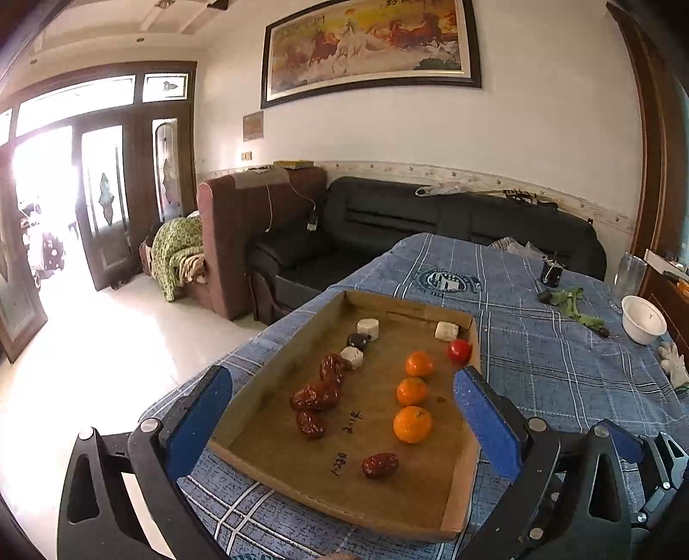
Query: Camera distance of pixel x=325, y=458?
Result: Somewhere near 194 mm.
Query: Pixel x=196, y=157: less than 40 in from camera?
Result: No.
